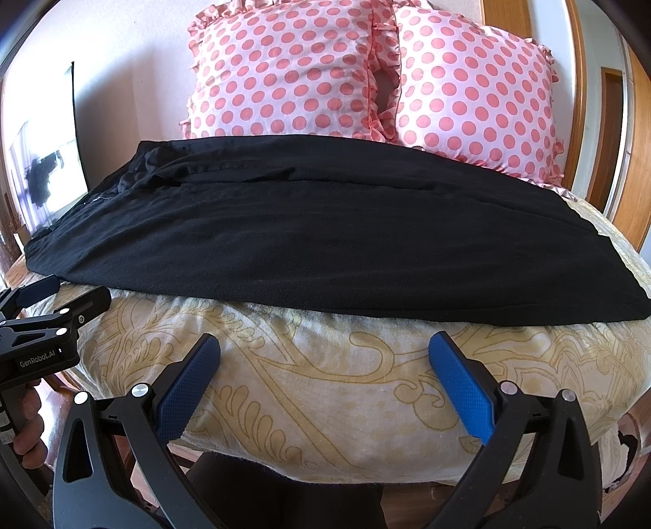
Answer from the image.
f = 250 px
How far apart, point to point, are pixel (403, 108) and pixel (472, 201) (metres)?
Around 0.310 meters, point to point.
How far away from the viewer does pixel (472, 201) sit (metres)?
It's 0.232 meters away.
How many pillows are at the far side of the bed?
There are two pillows.
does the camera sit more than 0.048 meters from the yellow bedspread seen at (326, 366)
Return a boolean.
True
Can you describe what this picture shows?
A black garment or cloth lies folded lengthwise across a bed with a cream and gold cover and frilled pink pillows, with black gripper jaws with blue pads in the foreground.
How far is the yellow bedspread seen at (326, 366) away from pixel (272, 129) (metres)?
About 0.465 meters.
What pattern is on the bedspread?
It has golden swirling scrolls and leaf-like shapes on a cream background.
